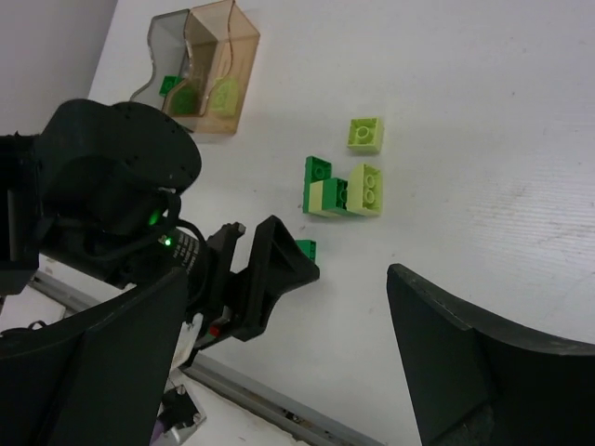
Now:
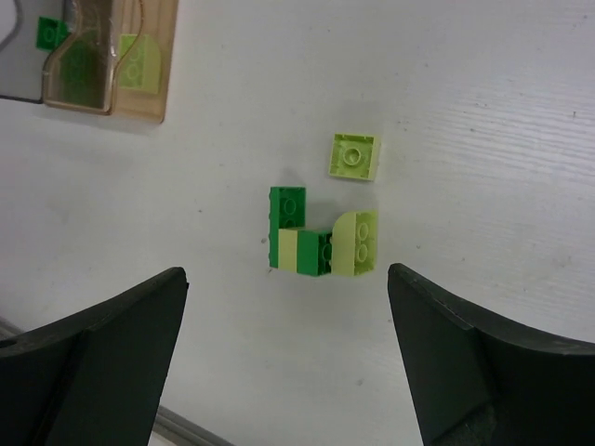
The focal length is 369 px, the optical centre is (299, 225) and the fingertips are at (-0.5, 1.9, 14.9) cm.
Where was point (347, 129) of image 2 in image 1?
[359, 117]
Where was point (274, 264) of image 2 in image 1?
[306, 210]
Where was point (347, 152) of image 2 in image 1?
[359, 130]
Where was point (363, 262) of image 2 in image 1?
[371, 203]
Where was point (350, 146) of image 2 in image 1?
[361, 126]
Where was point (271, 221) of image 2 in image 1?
[305, 182]
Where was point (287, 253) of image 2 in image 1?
[315, 198]
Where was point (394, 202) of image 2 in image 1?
[394, 164]
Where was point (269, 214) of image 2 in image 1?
[304, 178]
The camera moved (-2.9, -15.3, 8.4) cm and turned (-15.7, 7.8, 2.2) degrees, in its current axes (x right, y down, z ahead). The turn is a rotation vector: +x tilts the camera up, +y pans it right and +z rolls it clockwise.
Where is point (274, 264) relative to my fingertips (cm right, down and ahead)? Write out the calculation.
Match in image 1: (306, 210)
Lens distortion: small
Without the rotation = (306, 210) rotated by (15.7, -7.8, -2.2) degrees = (252, 105)
Shift in y = 105 - 264 = -159 px
Pixels from centre = 105 - 225 = -120 px
Depth = (focal length * move down - pixels from centre * move ahead) / shift = (369 * (-15.3) - (-120) * 8.4) / (-159) = (-5645.7 - (-1008)) / (-159) = -4637.7 / (-159) = 29.2 cm
Right of the camera = (x - centre x) * depth / focal length = (274 - 299) * 29.2 / 369 = -2.0 cm
Down from the camera = (y - centre y) * depth / focal length = (264 - 225) * 29.2 / 369 = 3.1 cm
Offset = (right, down, depth) - fingertips = (-2.0, 3.1, 29.2) - (-0.5, 1.9, 14.9) = (-1.5, 1.2, 14.3) cm
Is that point where the fingertips would close? no
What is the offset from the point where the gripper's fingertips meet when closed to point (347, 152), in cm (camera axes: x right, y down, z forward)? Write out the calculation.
Match in image 1: (359, 130)
Lens distortion: small
Without the rotation = (359, 130) rotated by (15.7, -7.8, -2.2) degrees = (306, 11)
Shift in y = 11 - 152 = -141 px
Pixels from centre = 11 - 225 = -214 px
Depth = (focal length * move down - pixels from centre * move ahead) / shift = (369 * (-15.3) - (-214) * 8.4) / (-141) = (-5645.7 - (-1797.6)) / (-141) = -3848.1 / (-141) = 27.3 cm
Right of the camera = (x - centre x) * depth / focal length = (347 - 299) * 27.3 / 369 = 3.6 cm
Down from the camera = (y - centre y) * depth / focal length = (152 - 225) * 27.3 / 369 = -5.4 cm
Offset = (right, down, depth) - fingertips = (3.6, -5.4, 27.3) - (-0.5, 1.9, 14.9) = (4.1, -7.3, 12.4) cm
Is that point where the fingertips would close? no
